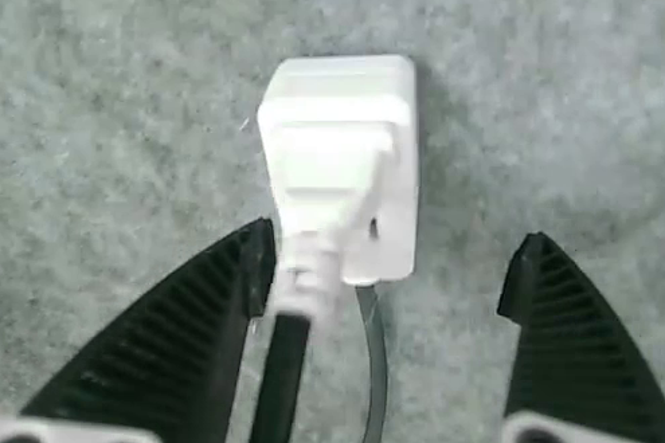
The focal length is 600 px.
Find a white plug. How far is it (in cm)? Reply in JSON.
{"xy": [336, 117], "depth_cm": 11.7}
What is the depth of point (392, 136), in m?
0.116
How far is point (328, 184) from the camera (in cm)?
11.5
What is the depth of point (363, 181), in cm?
11.4
